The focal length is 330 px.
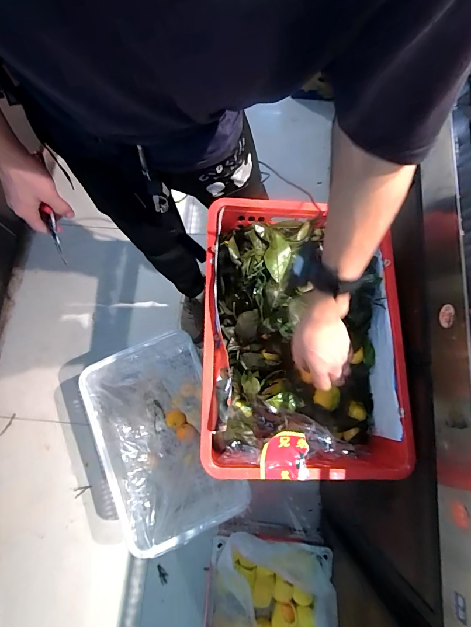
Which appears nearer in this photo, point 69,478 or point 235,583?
point 235,583

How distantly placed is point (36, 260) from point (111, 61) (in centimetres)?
136.9

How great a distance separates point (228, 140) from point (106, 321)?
0.99 metres

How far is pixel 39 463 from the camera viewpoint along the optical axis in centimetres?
126.3

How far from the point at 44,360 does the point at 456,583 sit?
1400 millimetres

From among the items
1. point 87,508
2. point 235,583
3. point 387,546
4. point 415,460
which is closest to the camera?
point 415,460

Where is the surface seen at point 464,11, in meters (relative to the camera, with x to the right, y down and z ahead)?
(0.145, -0.191, 0.210)

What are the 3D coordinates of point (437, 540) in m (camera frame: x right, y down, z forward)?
(0.283, 0.319, 0.467)

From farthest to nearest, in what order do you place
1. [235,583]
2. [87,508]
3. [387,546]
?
[87,508] → [235,583] → [387,546]

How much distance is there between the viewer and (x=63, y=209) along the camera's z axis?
514mm

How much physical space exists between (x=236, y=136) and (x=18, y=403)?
1308 millimetres

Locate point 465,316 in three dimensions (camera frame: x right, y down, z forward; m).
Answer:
(0.312, 0.004, 0.452)

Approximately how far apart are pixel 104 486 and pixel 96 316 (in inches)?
25.53

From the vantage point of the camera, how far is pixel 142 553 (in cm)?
87.8

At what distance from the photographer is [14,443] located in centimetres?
129.3

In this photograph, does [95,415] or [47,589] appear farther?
[47,589]

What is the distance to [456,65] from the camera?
0.769 feet

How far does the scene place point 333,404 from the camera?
65.7 cm

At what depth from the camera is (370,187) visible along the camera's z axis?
1.213 feet

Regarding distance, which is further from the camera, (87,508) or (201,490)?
(87,508)

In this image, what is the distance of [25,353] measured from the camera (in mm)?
1355

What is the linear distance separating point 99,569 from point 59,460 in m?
0.40

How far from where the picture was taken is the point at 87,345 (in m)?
1.35
